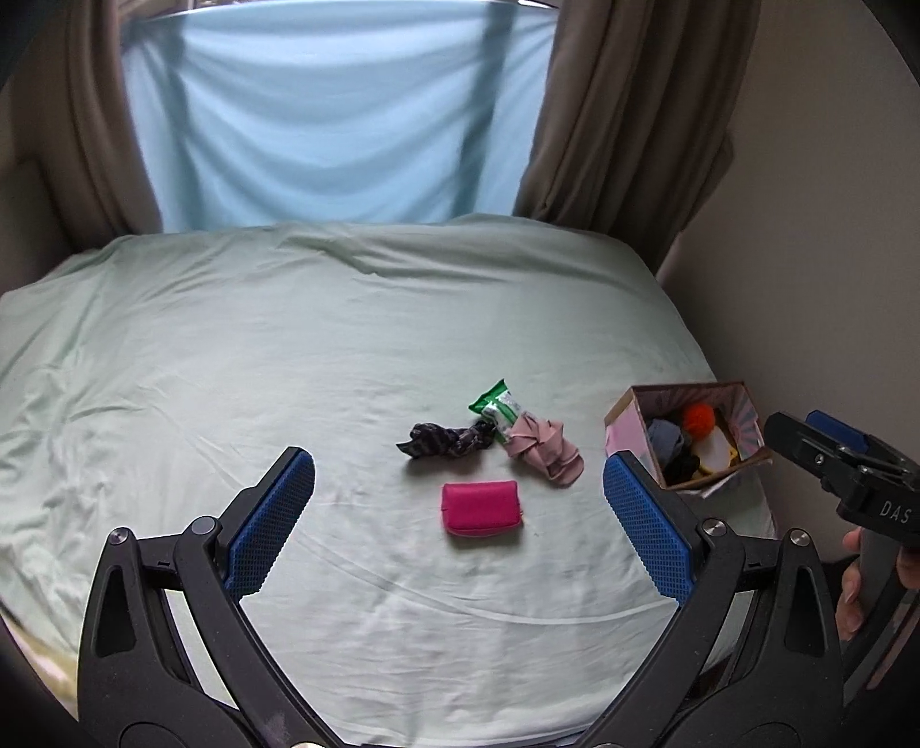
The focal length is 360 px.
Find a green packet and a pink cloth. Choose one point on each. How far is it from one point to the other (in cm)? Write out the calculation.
Green packet: at (496, 403), depth ≈ 51.6 cm
Pink cloth: at (535, 440), depth ≈ 48.2 cm
Gap in the image plane ≈ 7.1 cm
Depth gap = 51.6 - 48.2 = 3.4 cm
Straight-line distance = sqrt(gap in the image plane^2 + depth gap^2) = sqrt(7.1^2 + 3.4^2) = 7.9 cm
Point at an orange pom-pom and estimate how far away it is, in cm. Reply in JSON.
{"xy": [697, 422], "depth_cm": 50.0}
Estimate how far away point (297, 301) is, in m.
0.616
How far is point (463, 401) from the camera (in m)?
0.545
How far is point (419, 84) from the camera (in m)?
0.717
